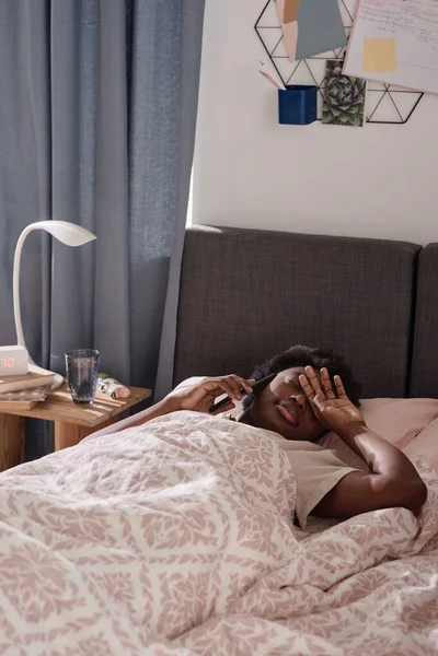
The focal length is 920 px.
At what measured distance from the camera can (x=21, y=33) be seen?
2.81 m

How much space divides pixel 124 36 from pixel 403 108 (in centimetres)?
83

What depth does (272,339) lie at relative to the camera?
2.58 metres

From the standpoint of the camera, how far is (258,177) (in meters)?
2.75

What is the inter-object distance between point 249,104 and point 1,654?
6.18 ft

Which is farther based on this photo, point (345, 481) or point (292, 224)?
point (292, 224)

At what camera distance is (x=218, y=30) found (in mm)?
2711

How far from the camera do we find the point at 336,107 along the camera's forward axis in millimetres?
2600

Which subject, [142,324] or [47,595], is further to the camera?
[142,324]

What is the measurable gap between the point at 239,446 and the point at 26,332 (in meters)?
1.36

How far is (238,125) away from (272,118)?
0.35 ft

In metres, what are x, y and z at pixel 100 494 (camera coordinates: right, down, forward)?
(-0.21, 0.30, 1.66)

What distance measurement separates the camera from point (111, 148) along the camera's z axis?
2746 millimetres

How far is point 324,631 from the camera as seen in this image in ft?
4.77

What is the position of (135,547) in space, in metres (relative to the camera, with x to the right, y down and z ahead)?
(-0.14, 0.36, 1.49)

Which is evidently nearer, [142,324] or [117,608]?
[117,608]

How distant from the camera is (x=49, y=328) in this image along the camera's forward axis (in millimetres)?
2922

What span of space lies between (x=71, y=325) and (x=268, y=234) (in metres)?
0.70

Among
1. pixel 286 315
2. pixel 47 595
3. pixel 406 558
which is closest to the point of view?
pixel 47 595

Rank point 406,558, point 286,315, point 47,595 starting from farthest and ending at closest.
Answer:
1. point 286,315
2. point 406,558
3. point 47,595

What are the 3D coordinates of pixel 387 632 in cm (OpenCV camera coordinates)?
(26, 48, 143)

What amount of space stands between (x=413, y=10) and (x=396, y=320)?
2.76ft

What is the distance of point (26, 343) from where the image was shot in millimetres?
2994
